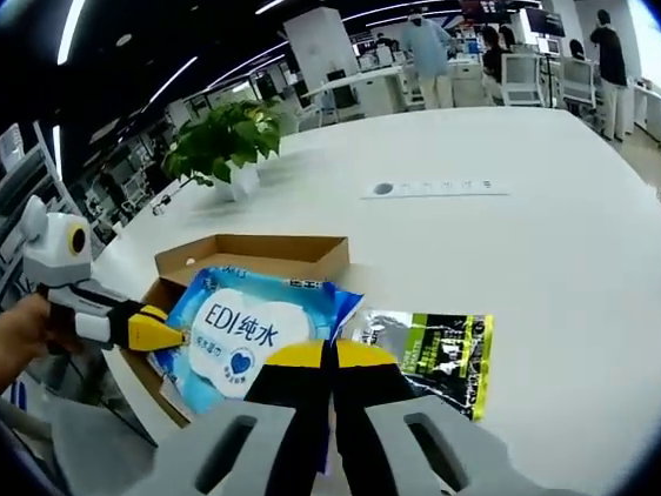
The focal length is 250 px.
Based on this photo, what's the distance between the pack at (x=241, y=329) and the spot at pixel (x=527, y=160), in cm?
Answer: Roughly 60.0 cm in a straight line.
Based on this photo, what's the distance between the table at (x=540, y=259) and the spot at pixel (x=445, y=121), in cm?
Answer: Roughly 60.8 cm in a straight line.
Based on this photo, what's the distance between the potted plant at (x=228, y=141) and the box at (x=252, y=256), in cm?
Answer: Roughly 35.4 cm in a straight line.
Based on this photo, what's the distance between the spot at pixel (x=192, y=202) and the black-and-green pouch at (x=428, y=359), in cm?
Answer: Roughly 99.4 cm in a straight line.
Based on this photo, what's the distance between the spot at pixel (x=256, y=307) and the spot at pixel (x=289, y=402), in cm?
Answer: Roughly 10.0 cm in a straight line.
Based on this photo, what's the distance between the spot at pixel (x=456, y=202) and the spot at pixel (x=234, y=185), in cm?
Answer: Roughly 59.8 cm in a straight line.
